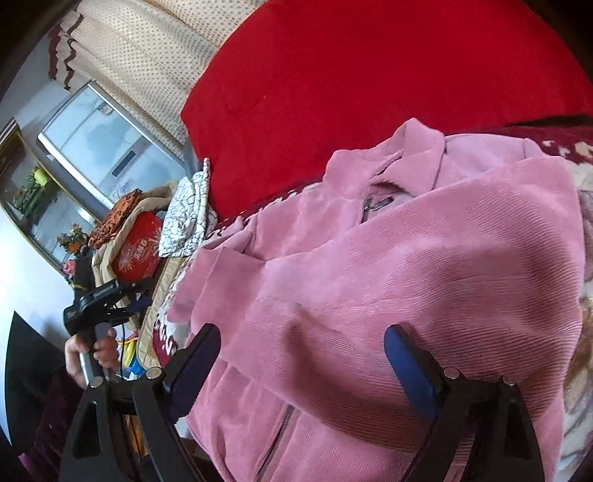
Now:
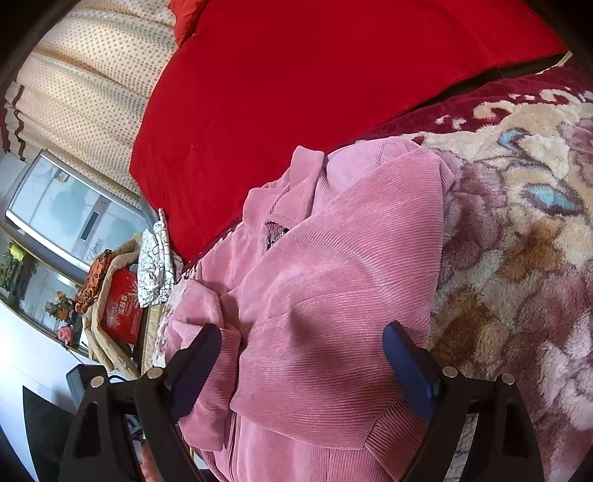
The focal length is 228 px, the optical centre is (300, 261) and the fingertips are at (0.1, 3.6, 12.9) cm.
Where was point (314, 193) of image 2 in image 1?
[440, 167]
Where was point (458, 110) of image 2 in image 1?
[562, 140]
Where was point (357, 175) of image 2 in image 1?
[493, 163]
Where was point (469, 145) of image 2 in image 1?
[576, 174]
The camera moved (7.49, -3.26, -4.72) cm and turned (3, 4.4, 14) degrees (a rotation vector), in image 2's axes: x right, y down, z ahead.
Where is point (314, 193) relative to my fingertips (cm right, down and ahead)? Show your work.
Same point in image 1: (440, 167)
Lens distortion: too large to triangulate
Depth by eye ≈ 22.3 cm
Right of the camera ≈ 1.4 cm
Down from the camera ≈ -6.8 cm
Offset = (right, down, depth) - fingertips = (1.4, -6.8, 22.3) - (0.1, 3.6, 12.9) = (1.3, -10.4, 9.4) cm
Would the fingertips close on that exact spot? no
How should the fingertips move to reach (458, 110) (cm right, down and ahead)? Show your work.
Same point in image 1: (562, 140)
Lens distortion: too large to triangulate
Depth by eye ≈ 16.4 cm
Right of the camera ≈ 17.4 cm
Down from the camera ≈ -16.6 cm
Offset = (right, down, depth) - fingertips = (17.4, -16.6, 16.4) - (0.1, 3.6, 12.9) = (17.3, -20.2, 3.5) cm
Would the fingertips close on that exact spot? no
